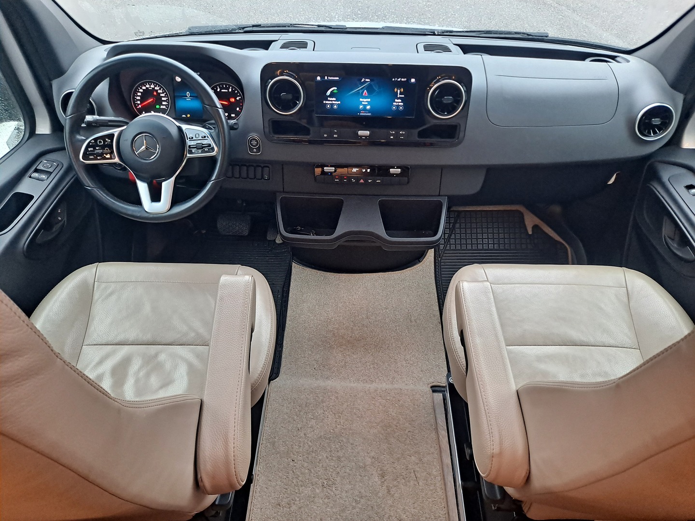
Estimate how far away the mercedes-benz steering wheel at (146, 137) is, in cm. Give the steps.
Opposite edges: (148, 53), (148, 222)
Actual size ≈ 39.7 cm
Apparent size = 222 - 53 = 169 px
Focal length ≈ 500 px
Depth = focal length * actual size / apparent size = 500 * 39.7 / 169 = 117.5 cm
